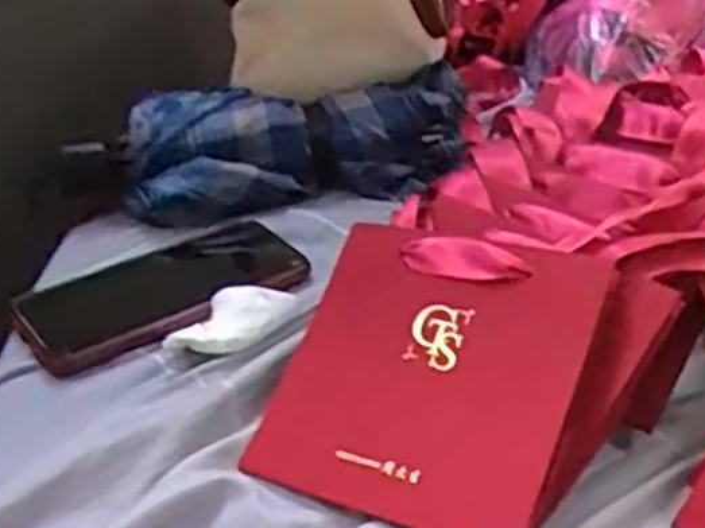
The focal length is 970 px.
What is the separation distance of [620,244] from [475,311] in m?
0.075

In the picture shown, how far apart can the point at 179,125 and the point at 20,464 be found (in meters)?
0.274

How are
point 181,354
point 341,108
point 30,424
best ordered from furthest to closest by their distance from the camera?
point 341,108, point 181,354, point 30,424

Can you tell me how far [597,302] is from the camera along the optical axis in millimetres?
424

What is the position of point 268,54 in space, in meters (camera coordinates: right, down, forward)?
(-0.062, -0.154, 0.711)

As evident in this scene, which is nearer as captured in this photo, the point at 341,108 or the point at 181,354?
the point at 181,354

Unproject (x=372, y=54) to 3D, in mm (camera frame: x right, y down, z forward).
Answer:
(16, -167, 769)

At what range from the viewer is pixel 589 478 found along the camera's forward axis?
0.441 m

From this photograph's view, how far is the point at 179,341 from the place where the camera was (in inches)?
20.12

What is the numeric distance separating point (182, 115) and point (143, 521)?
0.317 meters

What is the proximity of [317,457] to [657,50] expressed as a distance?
0.449 metres

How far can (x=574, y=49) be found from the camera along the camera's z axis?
0.770 metres

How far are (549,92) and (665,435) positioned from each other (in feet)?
0.695

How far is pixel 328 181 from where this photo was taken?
66.0 cm

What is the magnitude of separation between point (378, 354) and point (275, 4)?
0.312 meters

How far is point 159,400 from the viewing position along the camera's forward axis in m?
0.476

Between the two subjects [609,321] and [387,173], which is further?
[387,173]

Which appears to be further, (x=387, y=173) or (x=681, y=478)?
(x=387, y=173)

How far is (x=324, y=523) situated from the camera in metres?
0.420

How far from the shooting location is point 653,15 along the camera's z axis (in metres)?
0.721

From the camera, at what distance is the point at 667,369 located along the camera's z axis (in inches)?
17.88

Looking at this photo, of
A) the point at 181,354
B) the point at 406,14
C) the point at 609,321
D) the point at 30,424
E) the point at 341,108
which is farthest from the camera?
the point at 406,14

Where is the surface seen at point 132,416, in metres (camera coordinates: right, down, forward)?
(-0.105, 0.073, 0.461)
